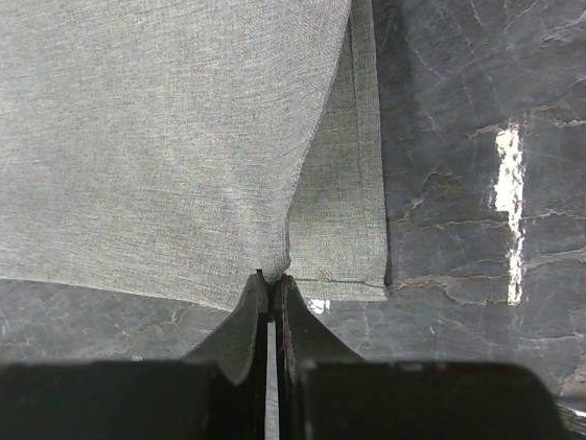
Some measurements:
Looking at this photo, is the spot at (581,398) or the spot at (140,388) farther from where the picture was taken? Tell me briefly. The spot at (581,398) lies farther out.
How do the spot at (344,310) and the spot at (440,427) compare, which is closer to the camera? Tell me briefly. Going with the spot at (440,427).
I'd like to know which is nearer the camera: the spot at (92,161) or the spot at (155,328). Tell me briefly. Looks like the spot at (92,161).
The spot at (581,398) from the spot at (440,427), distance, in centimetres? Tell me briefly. The distance is about 21.3 centimetres.
